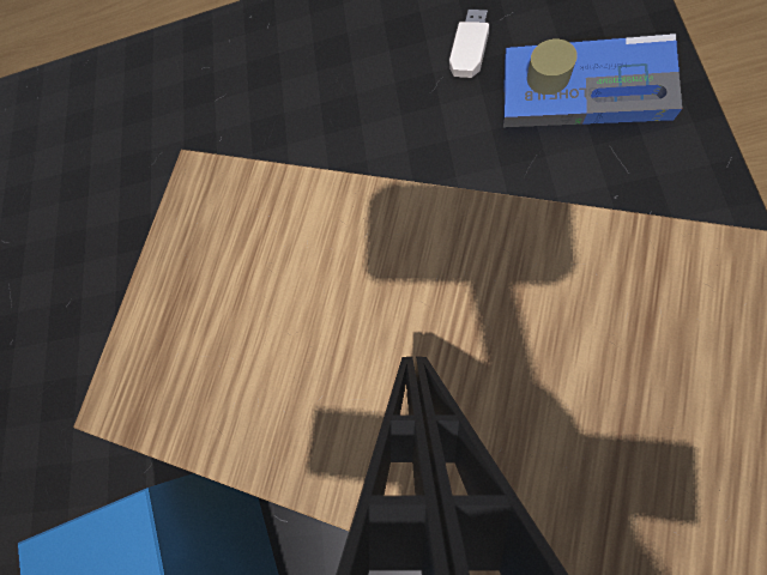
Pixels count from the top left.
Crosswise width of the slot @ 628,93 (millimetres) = 9
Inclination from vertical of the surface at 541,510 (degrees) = 90
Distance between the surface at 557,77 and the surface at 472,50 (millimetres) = 58
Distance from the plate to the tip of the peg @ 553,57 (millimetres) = 15
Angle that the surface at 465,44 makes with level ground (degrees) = 0
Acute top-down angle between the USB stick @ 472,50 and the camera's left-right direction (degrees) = 76
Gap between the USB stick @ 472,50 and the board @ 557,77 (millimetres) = 13
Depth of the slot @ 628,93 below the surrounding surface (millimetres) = 7
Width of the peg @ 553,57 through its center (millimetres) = 23
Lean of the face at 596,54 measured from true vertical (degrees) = 90
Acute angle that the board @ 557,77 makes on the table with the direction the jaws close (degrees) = 5
